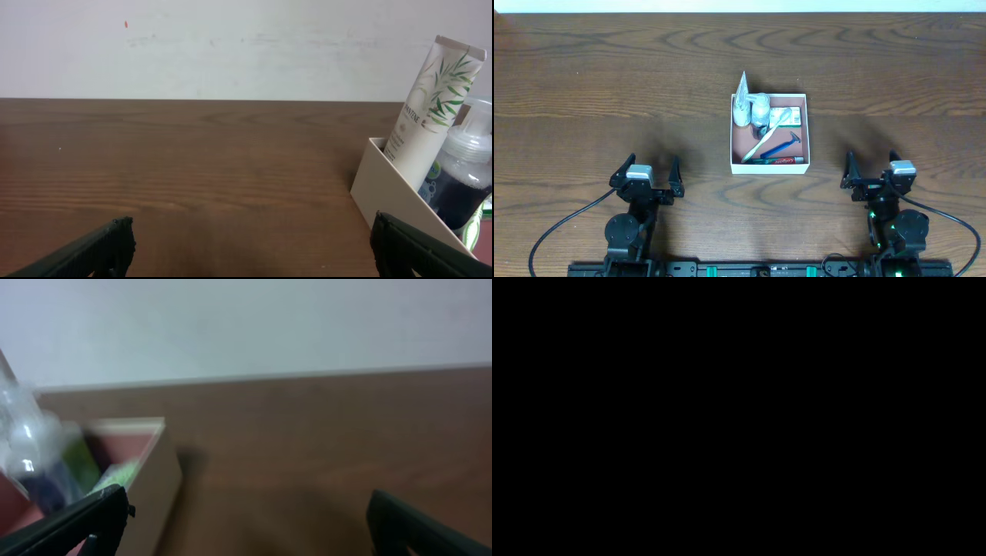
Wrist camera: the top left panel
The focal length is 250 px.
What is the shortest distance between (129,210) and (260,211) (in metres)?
0.163

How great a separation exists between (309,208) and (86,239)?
0.945ft

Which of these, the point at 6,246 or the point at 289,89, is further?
the point at 289,89

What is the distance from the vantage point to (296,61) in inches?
22.41

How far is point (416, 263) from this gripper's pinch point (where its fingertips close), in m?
0.055

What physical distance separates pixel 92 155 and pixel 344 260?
394 mm

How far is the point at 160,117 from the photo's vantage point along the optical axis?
20.65 inches

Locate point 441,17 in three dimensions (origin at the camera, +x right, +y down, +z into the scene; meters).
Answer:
(0.417, -0.263, 0.535)

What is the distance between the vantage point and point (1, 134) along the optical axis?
0.447m

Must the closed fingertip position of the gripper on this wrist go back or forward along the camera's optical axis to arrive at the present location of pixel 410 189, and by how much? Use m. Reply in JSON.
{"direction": "forward", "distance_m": 0.135}

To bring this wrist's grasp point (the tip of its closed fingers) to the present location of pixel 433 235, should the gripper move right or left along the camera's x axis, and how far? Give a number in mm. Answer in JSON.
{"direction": "right", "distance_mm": 153}

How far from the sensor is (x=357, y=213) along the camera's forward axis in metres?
0.319

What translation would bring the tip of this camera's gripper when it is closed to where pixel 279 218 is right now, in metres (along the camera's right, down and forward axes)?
(0.040, 0.064, 0.214)

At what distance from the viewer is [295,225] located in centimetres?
30.0

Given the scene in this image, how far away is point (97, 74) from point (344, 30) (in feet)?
1.824

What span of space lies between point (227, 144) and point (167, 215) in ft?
0.566

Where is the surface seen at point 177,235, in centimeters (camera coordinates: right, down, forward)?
(-8.0, 10.9, 28.2)

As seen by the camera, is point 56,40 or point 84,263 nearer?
point 84,263

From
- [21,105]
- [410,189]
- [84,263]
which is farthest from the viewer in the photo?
[21,105]

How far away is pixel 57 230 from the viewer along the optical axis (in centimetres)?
28.1

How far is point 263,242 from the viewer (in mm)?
278

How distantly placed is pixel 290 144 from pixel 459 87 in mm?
274

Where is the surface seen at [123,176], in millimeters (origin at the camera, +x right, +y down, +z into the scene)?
(-182, 55, 362)

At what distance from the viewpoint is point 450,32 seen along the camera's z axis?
21.80 inches

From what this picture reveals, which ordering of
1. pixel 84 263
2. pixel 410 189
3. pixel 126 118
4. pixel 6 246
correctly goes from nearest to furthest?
pixel 84 263 < pixel 410 189 < pixel 6 246 < pixel 126 118

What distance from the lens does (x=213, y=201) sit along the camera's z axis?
0.329m
